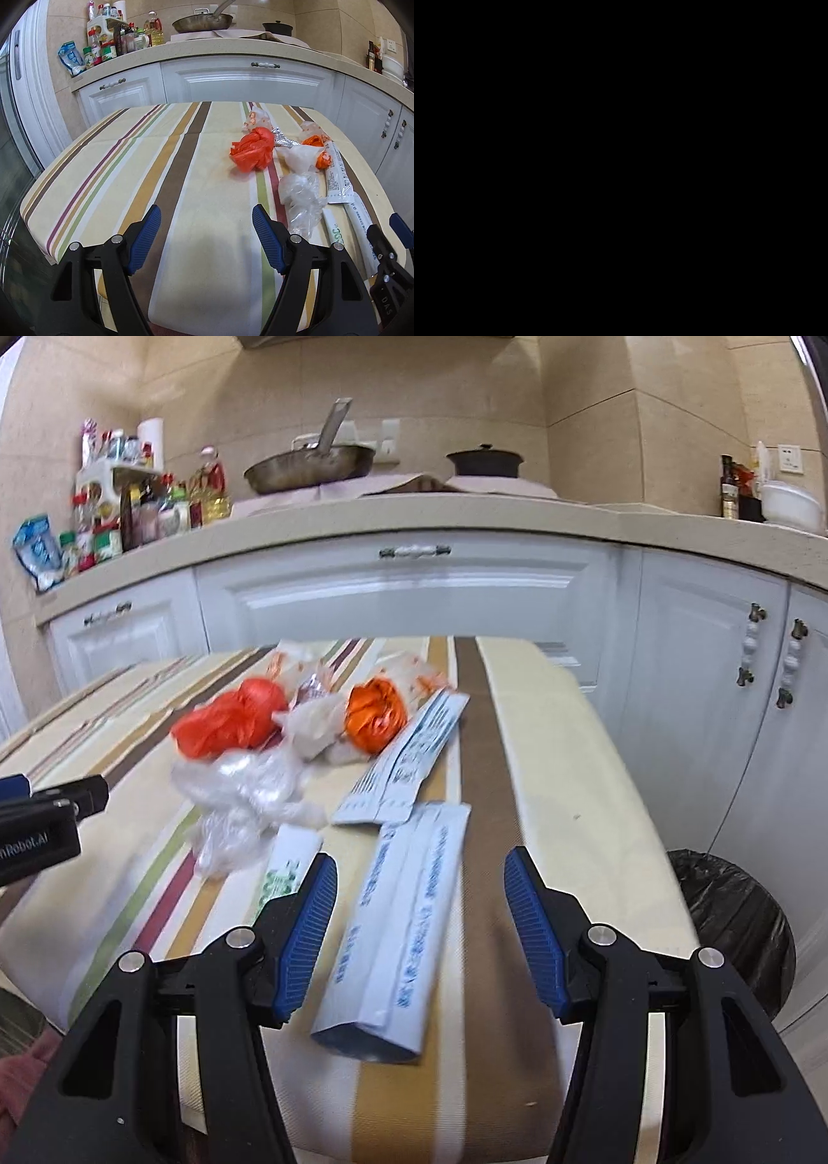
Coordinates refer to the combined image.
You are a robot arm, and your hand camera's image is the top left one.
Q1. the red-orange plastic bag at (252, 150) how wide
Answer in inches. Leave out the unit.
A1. 2.1

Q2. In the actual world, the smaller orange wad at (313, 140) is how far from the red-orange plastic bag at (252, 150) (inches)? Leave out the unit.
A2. 4.8

